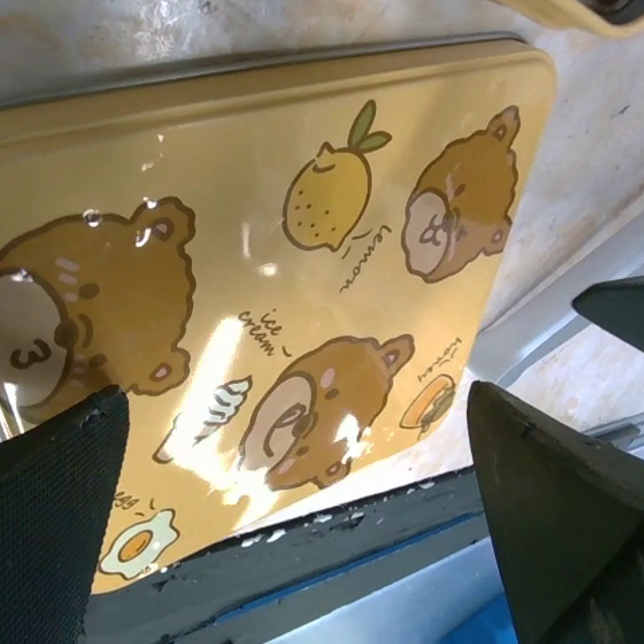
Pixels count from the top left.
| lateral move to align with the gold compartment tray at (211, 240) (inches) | left 0.8 |
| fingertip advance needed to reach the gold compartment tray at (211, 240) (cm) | 2.3 |
